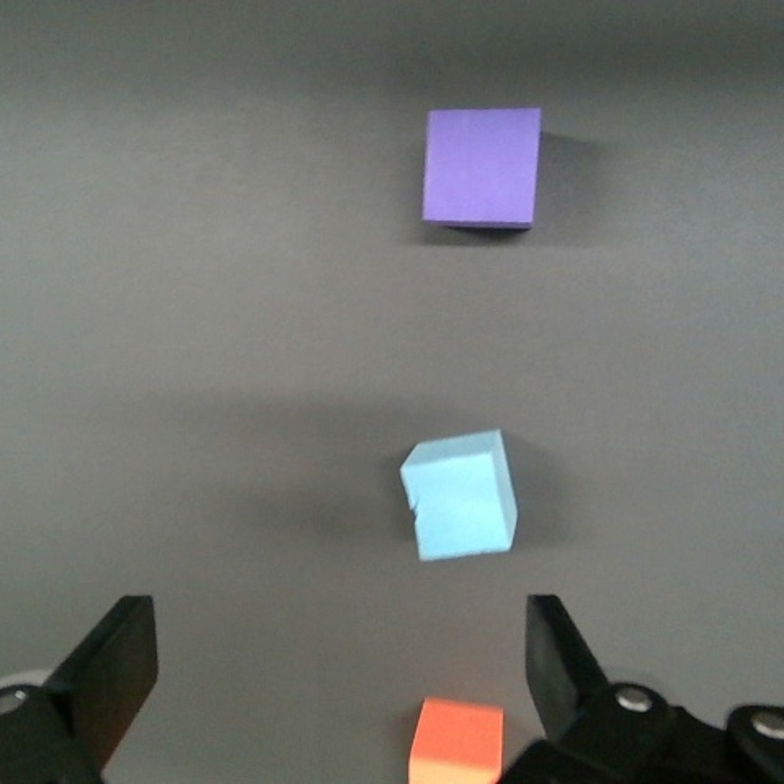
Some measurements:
- I'd like to know the width of the purple block at (484, 151).
(A) 5.0 inches
(B) 1.1 inches
(C) 2.4 inches
- (C) 2.4 inches
- Estimate, in the real 3D scene, the distance from the purple block at (484, 151) to the blue block at (454, 477).
(A) 1.7 inches
(B) 7.3 inches
(C) 3.5 inches
(D) 15.4 inches
- (B) 7.3 inches
- Report the depth value at the orange block at (458, 742).
(A) 29.6 inches
(B) 84.4 inches
(C) 50.0 inches
(D) 17.5 inches
- (D) 17.5 inches
